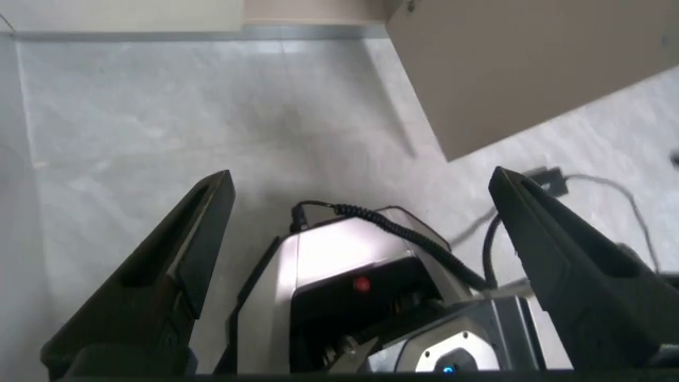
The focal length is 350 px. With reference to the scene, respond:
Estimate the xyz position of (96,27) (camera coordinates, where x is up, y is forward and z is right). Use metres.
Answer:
(0.298, 0.596, -0.422)

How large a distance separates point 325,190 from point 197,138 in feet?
1.03

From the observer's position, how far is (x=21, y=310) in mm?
548

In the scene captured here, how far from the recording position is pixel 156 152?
72.4 centimetres

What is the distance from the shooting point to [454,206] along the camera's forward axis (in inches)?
38.71

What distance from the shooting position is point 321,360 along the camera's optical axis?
530mm

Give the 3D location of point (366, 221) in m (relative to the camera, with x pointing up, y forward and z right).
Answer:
(-0.042, 0.596, 0.050)

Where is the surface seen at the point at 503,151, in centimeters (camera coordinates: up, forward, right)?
(14.6, 109.0, 52.9)

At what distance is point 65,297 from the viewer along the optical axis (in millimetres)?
620

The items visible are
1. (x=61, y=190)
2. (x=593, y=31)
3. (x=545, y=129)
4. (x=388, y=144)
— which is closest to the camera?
(x=593, y=31)

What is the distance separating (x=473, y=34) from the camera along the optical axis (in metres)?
0.67

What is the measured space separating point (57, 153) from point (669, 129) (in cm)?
216.8

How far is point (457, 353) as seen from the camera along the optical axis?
1.321ft

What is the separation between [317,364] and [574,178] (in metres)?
1.13

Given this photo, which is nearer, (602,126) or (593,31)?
(593,31)

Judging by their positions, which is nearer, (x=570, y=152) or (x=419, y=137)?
(x=419, y=137)

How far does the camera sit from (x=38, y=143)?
64.8 centimetres

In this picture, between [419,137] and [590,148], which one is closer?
[419,137]

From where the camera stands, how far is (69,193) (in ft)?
2.15

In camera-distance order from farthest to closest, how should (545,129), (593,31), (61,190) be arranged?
(545,129), (61,190), (593,31)

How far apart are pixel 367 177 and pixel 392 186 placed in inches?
2.92

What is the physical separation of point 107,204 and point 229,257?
0.26 meters

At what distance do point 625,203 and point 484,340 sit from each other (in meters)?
1.26
